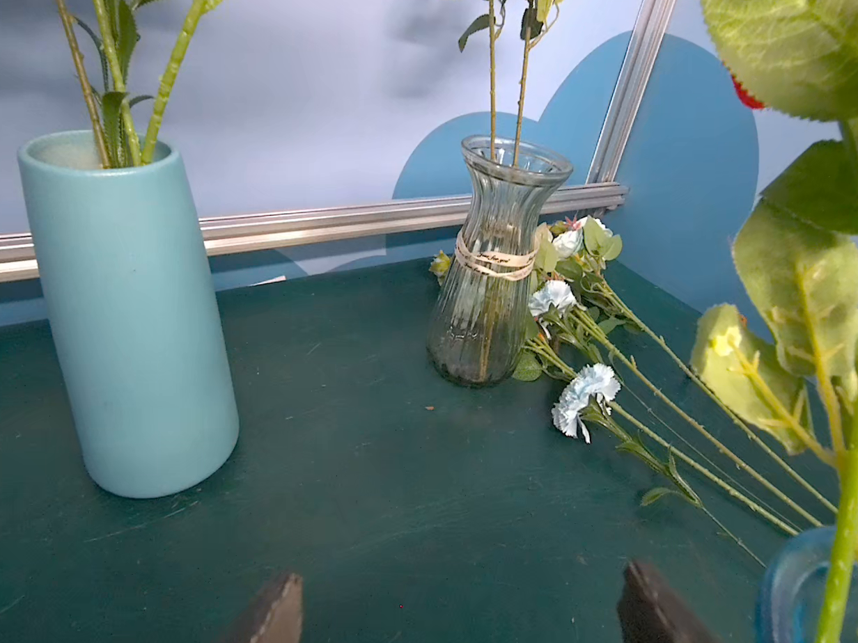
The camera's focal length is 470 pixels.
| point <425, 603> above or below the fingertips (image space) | below |
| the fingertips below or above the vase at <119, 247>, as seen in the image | below |
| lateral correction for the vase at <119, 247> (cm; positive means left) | +17.2 |
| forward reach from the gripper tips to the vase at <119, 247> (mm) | 158 |
